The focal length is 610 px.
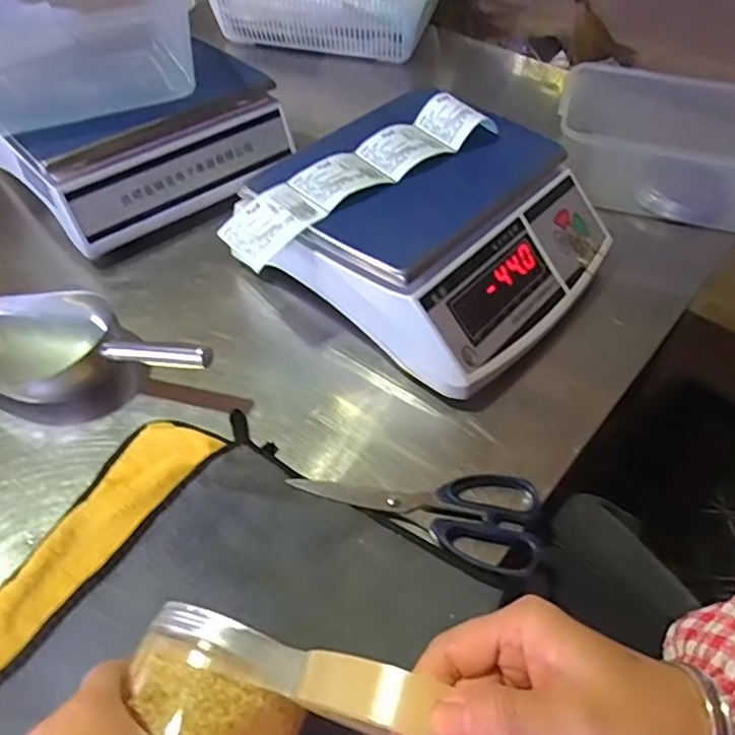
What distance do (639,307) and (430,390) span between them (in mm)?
290

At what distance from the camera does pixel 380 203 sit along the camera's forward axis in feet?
1.806

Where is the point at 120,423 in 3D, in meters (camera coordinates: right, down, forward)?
(-0.211, 0.048, 0.518)

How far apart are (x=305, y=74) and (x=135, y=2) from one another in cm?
41.1

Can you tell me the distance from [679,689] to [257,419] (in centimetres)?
36.5

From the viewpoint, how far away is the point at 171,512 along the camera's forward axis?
17.57 inches

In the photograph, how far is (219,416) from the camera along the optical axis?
1.705 feet

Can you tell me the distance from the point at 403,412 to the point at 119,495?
0.238 m

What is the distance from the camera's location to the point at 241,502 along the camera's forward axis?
0.452 meters

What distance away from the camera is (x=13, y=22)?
0.703m

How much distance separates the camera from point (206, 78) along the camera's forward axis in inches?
26.82

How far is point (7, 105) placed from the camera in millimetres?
685

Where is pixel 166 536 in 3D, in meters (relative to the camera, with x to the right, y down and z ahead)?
(-0.144, 0.121, 0.435)

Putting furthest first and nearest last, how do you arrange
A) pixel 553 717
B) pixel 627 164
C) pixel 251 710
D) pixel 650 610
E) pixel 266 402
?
1. pixel 627 164
2. pixel 266 402
3. pixel 650 610
4. pixel 251 710
5. pixel 553 717

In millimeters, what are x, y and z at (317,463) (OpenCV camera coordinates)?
(-41, 78, 493)

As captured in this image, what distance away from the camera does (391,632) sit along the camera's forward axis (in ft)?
1.325

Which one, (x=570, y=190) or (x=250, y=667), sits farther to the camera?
(x=570, y=190)

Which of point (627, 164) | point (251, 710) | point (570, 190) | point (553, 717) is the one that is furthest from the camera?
point (627, 164)

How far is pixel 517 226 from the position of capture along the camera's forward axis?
57.0 centimetres

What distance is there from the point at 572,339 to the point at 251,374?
11.92 inches

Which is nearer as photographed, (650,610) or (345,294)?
(650,610)

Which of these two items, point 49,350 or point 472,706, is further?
point 49,350

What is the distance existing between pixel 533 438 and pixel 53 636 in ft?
1.257
